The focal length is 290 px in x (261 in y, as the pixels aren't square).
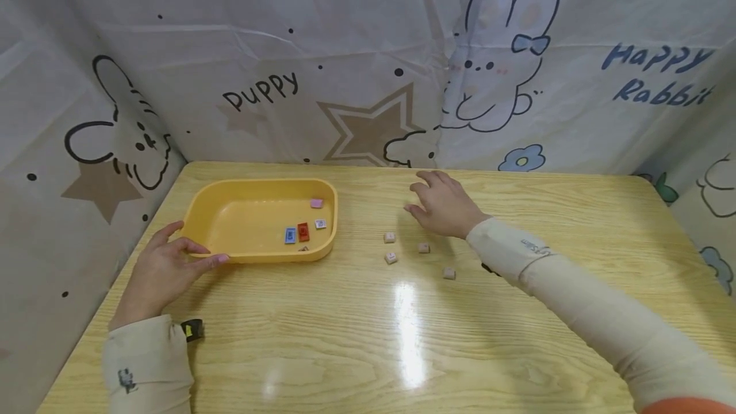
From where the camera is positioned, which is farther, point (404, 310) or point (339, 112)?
point (339, 112)

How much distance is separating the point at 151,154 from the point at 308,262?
0.37 m

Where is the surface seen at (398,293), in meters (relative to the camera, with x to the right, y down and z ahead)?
(0.039, 0.154, 0.457)

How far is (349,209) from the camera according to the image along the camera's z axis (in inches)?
21.81

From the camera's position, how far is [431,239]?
51.7cm

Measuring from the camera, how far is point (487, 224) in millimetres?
347

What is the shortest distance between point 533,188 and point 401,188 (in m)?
0.28

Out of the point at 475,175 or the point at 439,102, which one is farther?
the point at 475,175

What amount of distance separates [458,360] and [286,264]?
1.017 ft

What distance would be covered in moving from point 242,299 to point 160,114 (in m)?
0.40

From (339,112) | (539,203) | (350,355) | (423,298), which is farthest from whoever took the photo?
(539,203)

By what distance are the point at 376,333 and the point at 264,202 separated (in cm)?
32.4

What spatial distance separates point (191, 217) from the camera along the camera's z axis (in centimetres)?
51.7

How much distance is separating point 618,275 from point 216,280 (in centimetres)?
67.1

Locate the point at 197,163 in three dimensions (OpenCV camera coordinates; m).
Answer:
(-0.379, -0.105, 0.613)

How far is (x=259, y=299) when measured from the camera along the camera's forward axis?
449 millimetres

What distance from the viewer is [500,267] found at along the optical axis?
333 mm

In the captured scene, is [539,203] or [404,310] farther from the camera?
[539,203]

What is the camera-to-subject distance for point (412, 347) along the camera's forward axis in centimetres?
41.3

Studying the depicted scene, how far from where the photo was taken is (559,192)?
0.59 m

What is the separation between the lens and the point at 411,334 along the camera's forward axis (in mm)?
422

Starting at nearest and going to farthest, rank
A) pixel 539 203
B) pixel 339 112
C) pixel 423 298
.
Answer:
pixel 423 298 < pixel 339 112 < pixel 539 203

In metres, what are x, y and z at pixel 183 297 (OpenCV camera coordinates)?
(-0.292, 0.153, 0.438)
